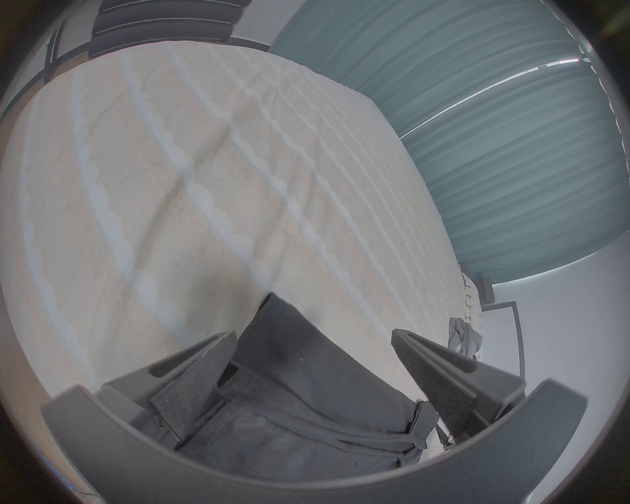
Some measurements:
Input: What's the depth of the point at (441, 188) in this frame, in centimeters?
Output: 114.9
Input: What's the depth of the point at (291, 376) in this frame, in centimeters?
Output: 13.3
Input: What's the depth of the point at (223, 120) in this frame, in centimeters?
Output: 15.5
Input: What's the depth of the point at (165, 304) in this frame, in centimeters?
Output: 9.4
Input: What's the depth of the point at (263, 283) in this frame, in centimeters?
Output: 14.7
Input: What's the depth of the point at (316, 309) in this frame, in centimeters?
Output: 17.6
